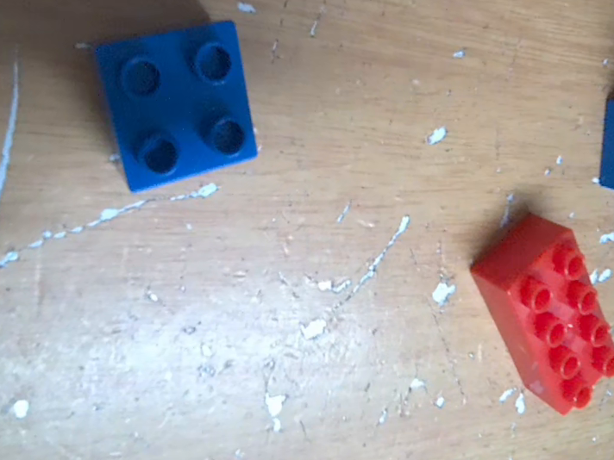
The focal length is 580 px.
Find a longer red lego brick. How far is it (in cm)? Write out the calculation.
Location: (540, 296)
Endpoints: (511, 230), (591, 401)
Apparent size = sqrt((591 - 511)^2 + (401 - 230)^2) = 189 px
True size ≈ 6.8 cm
Depth = focal length * true size / apparent size = 580 * 6.8 / 189 = 20.9 cm
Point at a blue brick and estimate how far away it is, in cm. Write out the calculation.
Location: (172, 77)
Endpoints: (163, 33), (191, 176)
Apparent size = sqrt((191 - 163)^2 + (176 - 33)^2) = 146 px
True size ≈ 3.1 cm
Depth = focal length * true size / apparent size = 580 * 3.1 / 146 = 12.3 cm
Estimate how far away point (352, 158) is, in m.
0.178
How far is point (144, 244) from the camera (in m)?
0.157
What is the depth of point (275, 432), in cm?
18.9
